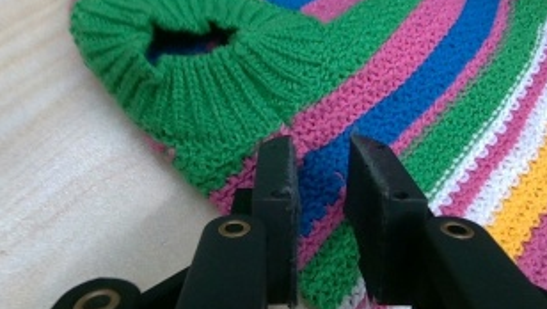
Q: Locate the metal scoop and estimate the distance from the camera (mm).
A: I'd need a view that shows the metal scoop, and this one doesn't.
Q: How far is the spot at [160, 192] from me, looking through this camera? Answer in mm. Roughly is fine.
A: Estimated at 109 millimeters.
Q: Any sweater in view?
A: yes
Q: How far is the spot at [144, 164] from the spot at [302, 144]? Answer in mm. Roughly is fine.
A: About 46 millimeters, straight-line.
